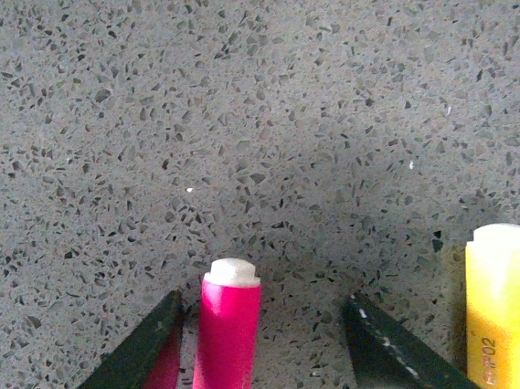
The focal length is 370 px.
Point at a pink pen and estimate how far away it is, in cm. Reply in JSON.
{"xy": [230, 291], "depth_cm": 9.0}
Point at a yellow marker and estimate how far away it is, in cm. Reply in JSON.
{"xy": [493, 256], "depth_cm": 8.8}
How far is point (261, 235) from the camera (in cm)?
10.1
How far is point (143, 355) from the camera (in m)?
0.074
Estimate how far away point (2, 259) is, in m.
0.107
